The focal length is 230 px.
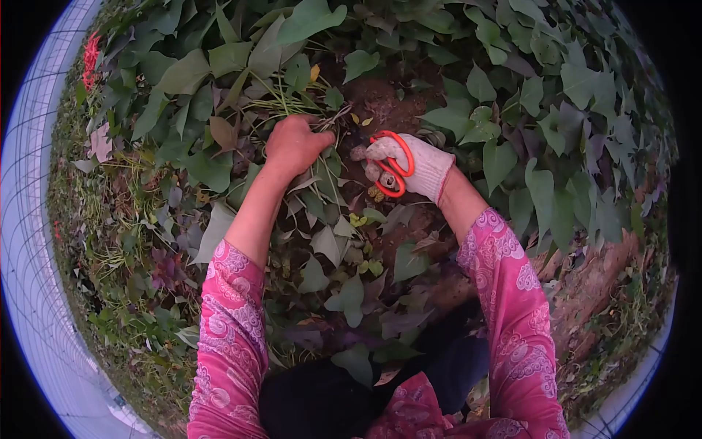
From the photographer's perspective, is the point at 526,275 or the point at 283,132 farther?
the point at 283,132

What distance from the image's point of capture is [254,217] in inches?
9.94

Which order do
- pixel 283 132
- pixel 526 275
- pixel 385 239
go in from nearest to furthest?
1. pixel 526 275
2. pixel 283 132
3. pixel 385 239

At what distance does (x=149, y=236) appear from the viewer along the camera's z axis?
0.513m

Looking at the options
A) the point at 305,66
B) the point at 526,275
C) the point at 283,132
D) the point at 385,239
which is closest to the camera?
the point at 526,275

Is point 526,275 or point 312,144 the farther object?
point 312,144

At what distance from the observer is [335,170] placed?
0.323 m

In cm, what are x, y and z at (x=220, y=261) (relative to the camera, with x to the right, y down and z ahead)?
(-14.8, 5.2, 24.0)

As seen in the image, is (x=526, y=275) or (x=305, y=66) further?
(x=305, y=66)

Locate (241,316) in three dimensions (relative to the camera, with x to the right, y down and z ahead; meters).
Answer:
(-0.119, 0.115, 0.225)

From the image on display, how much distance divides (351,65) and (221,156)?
0.224 meters

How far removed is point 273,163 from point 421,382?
17.41 inches

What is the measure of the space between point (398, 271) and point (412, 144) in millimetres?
186

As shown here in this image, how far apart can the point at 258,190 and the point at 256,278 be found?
11.1 cm

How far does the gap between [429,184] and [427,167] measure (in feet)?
0.081

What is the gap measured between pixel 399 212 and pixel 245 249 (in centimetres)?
24.3

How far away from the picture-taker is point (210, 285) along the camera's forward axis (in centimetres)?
23.4

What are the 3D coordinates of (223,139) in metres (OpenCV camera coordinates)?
(-0.158, -0.104, 0.254)

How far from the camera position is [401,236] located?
412 mm

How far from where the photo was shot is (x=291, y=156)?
0.265 metres

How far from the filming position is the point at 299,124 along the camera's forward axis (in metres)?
0.271

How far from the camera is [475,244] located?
9.19 inches

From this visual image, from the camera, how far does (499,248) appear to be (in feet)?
0.680
